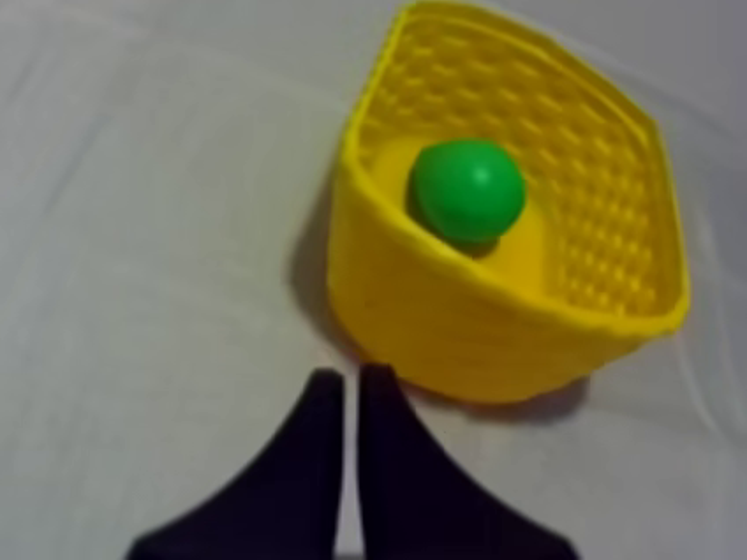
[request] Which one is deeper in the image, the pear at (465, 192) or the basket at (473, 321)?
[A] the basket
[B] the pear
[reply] [B] the pear
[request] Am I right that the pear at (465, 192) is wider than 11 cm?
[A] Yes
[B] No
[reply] [B] No
